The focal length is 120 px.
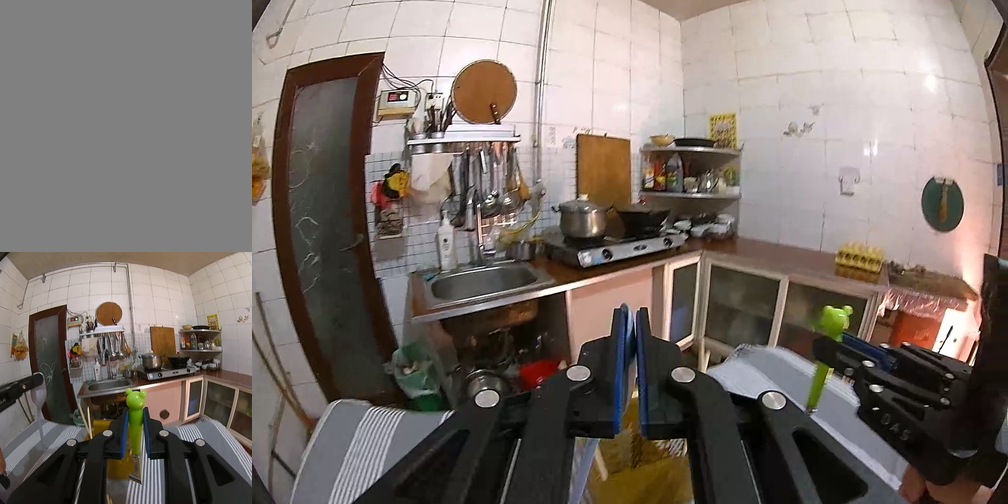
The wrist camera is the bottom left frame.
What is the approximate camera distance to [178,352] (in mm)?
1800

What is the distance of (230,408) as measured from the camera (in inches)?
36.99

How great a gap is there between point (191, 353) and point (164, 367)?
0.803m

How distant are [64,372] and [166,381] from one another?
1308 millimetres

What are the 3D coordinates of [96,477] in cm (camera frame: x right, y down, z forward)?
(-1.5, 4.6, 3.9)

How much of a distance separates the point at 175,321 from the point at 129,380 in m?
1.279

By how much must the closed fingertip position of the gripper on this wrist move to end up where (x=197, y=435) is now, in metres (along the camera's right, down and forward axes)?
(0.262, 0.189, 0.236)

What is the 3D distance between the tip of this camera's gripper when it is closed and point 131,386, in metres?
1.017

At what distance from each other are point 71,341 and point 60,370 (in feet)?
1.394

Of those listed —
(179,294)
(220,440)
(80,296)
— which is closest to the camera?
(220,440)

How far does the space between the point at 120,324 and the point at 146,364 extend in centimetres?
67.1

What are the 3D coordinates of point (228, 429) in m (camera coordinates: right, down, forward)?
(1.201, 0.613, 0.919)

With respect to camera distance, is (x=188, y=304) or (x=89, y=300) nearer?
(x=89, y=300)

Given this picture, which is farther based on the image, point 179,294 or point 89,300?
point 179,294

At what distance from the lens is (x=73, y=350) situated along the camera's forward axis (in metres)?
1.263

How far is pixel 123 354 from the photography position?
1.538 metres

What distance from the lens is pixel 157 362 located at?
4.341ft

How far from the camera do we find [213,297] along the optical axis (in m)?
1.245

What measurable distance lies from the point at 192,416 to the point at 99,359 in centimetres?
148.8

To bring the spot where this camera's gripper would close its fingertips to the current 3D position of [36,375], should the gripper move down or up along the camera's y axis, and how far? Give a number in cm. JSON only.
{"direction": "up", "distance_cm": 4.2}

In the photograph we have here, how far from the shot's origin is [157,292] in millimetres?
1542

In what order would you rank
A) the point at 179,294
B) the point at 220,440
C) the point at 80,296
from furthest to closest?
the point at 179,294, the point at 80,296, the point at 220,440

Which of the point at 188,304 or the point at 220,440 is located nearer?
the point at 220,440

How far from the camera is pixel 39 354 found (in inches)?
53.44

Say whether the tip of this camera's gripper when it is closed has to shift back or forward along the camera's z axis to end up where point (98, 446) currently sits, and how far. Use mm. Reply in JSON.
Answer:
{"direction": "back", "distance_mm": 67}

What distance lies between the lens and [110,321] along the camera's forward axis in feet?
4.852

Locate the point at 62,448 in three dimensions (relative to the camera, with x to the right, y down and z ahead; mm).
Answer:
(-40, 42, 56)
